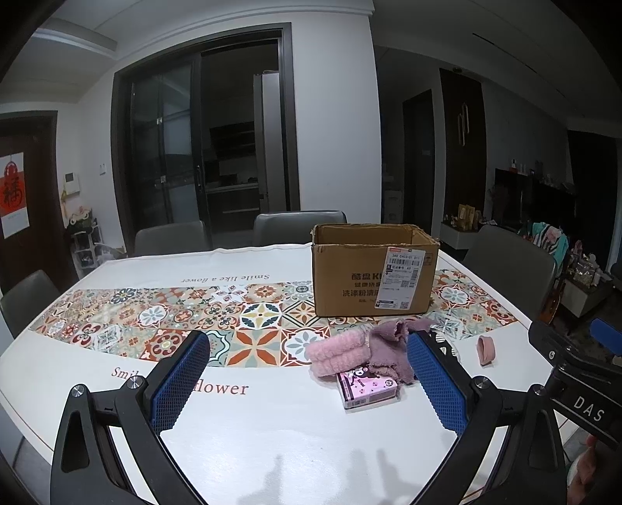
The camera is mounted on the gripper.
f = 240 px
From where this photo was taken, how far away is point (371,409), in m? 0.264 m
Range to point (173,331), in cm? 42.3 cm
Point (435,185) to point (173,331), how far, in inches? 119.9 in
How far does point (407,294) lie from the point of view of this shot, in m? 0.423 m
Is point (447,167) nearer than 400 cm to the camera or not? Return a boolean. true
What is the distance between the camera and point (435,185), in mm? 2558 mm
